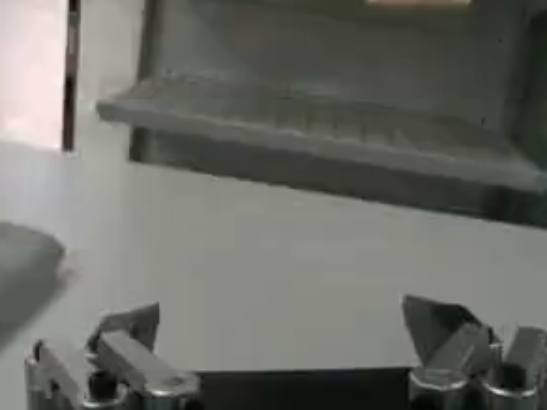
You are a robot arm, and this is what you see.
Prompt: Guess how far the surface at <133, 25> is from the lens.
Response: about 1441 millimeters

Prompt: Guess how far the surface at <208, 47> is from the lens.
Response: about 1526 millimeters

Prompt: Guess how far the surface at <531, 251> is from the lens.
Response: about 602 millimeters

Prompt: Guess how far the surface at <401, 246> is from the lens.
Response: about 570 millimeters

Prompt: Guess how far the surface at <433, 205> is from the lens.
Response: about 1564 millimeters

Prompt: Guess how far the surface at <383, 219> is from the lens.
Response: about 627 millimeters

